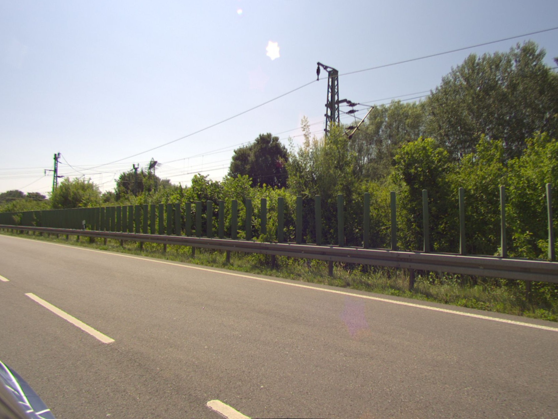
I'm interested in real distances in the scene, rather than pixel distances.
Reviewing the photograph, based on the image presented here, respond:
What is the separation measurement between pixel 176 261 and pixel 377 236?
6.61 m

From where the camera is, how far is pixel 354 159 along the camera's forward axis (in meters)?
11.8

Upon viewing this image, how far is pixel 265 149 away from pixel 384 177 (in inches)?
1713

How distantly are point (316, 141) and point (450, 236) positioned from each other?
20.0ft

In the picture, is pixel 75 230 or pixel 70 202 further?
pixel 70 202

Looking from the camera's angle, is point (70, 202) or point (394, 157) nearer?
point (394, 157)

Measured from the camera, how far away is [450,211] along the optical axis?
30.2 ft

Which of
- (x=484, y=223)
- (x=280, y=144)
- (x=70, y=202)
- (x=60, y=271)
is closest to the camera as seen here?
(x=484, y=223)

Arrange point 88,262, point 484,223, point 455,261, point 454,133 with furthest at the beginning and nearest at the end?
point 454,133
point 88,262
point 484,223
point 455,261

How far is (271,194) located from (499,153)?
806 cm

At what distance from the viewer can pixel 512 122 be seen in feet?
106

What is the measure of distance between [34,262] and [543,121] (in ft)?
134

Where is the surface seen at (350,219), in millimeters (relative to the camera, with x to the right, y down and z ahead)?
(2292, 320, 10984)

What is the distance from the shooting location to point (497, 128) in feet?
116

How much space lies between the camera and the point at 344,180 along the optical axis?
11813mm

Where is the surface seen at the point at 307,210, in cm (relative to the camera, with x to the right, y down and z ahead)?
(99, 2, 1199)

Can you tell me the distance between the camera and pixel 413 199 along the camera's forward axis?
32.3 feet

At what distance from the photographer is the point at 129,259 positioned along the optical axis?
12018mm

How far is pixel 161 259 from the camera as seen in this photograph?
40.4 ft

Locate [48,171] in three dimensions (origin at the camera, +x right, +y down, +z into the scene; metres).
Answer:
(-36.20, -5.82, 55.99)

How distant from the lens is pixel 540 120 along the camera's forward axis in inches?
1310

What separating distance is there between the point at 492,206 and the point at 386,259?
3.38 m

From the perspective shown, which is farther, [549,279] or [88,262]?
[88,262]
